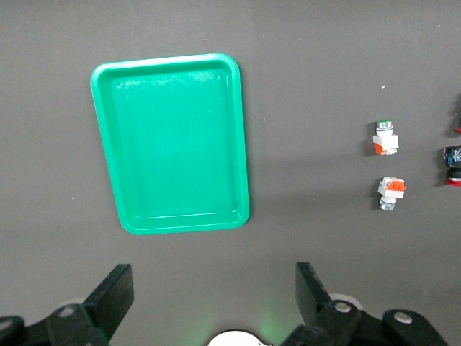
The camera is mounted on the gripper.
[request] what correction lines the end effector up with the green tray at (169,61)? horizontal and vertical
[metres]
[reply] left by 0.100, then up by 0.232
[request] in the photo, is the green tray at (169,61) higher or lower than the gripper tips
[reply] higher
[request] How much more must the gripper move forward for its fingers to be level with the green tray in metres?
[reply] 0.341
